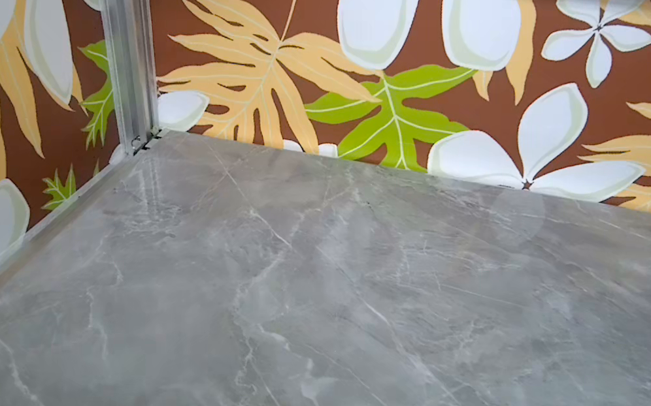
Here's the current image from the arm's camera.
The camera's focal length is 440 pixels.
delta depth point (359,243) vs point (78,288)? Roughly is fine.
Roughly 8 centimeters.
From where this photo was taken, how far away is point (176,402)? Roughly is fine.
Roughly 25 centimeters from the viewpoint.
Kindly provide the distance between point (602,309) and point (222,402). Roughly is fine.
That's roughly 29 centimeters.
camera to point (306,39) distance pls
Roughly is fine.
49 centimeters.
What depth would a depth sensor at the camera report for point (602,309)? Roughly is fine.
About 35 centimeters.
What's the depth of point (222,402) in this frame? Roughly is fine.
Roughly 25 centimeters.
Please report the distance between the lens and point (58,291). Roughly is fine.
About 30 centimeters.
